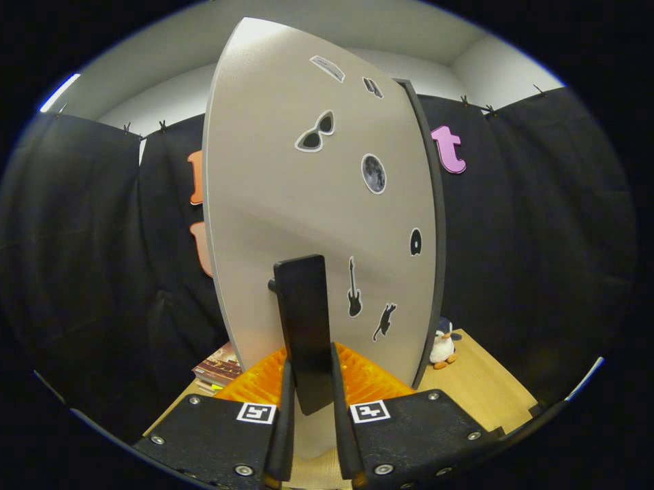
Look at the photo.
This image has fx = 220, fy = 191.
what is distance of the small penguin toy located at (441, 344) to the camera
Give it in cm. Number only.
58.4
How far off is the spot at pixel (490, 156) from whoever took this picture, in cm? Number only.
76.0
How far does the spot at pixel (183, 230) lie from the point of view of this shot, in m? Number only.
0.750
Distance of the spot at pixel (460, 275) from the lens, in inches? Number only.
32.2
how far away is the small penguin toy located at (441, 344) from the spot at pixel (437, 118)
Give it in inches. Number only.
40.8
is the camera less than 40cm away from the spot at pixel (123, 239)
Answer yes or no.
No.
